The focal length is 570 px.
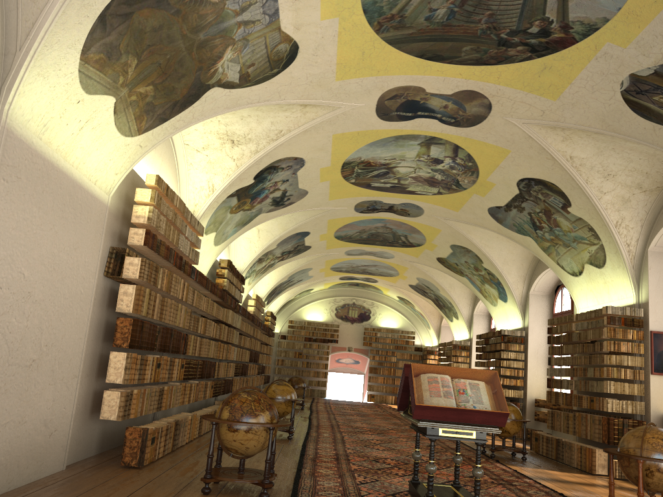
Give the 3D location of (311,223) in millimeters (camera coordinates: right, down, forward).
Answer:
(-724, -1334, 21039)

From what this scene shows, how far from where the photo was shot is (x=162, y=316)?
424 inches

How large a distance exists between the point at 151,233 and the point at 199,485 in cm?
416

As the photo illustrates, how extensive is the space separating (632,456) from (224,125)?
31.7 ft

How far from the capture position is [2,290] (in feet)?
21.0

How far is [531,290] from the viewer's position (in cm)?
2135

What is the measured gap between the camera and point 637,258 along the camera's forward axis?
13885mm

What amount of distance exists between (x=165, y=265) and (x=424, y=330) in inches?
1158

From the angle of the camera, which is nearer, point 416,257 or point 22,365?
point 22,365

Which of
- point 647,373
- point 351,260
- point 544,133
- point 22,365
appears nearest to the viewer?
point 22,365

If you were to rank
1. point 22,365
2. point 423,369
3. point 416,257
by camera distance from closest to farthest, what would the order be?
point 22,365 < point 423,369 < point 416,257

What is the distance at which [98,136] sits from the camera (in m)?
8.11

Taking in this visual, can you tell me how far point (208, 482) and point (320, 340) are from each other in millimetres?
30303

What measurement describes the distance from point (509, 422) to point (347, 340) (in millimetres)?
24542

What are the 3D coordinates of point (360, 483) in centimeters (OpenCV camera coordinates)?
(48, 362, 931)

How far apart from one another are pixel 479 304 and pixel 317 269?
8.63 m

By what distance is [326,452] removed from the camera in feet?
40.6

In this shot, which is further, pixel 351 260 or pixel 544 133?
pixel 351 260

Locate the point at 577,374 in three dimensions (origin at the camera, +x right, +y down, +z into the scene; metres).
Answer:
(6.30, 2.93, 14.67)

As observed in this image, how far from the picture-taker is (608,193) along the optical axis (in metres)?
13.3

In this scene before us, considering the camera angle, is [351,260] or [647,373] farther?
[351,260]

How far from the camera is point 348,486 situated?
29.2 feet

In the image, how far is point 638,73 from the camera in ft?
30.7
